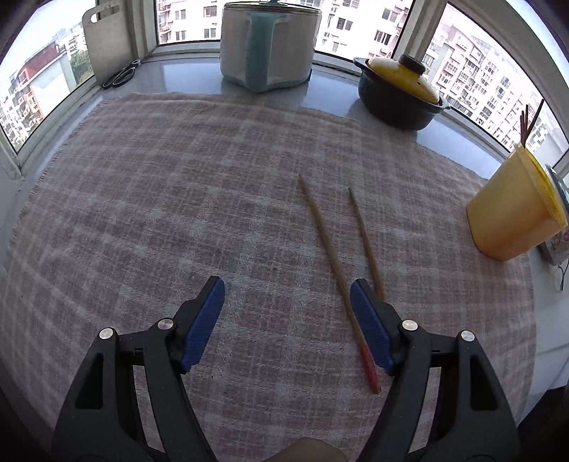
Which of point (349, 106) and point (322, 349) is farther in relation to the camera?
point (349, 106)

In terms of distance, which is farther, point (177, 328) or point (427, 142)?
point (427, 142)

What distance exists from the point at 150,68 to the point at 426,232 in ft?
2.105

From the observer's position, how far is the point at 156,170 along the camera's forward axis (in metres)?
0.207

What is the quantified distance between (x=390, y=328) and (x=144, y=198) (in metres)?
0.228

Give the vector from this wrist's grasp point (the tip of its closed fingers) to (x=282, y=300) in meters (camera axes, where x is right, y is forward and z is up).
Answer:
(-0.002, 0.034, -0.025)

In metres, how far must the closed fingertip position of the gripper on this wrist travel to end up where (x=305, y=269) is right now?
0.052

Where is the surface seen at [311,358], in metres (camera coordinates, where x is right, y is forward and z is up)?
(0.020, 0.144, -0.103)

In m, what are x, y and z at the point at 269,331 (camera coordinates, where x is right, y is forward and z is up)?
(-0.012, 0.151, -0.081)

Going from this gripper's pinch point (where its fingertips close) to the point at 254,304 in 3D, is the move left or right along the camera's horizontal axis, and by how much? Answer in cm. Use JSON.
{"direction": "left", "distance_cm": 2.3}

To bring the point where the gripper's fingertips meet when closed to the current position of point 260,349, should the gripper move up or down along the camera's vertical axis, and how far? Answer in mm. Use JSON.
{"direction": "down", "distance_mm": 59}

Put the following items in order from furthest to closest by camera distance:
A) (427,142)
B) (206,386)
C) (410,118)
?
(427,142)
(410,118)
(206,386)

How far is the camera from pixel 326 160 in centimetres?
24.4

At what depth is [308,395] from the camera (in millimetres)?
128

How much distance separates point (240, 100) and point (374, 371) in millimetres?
366

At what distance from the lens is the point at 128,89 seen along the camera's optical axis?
12.02 inches

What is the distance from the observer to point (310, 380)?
0.135 m

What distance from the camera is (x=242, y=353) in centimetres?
14.0

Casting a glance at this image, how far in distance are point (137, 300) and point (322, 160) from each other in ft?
0.774

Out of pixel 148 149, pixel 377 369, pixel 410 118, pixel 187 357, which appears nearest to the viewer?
pixel 187 357

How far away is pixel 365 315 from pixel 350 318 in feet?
0.269

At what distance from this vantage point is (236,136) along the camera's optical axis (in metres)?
0.245

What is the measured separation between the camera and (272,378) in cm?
13.3

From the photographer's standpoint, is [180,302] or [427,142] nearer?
[180,302]

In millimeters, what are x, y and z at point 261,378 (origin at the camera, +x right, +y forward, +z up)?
(-17, 132, -114)

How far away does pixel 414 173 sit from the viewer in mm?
263

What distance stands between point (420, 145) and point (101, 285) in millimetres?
465
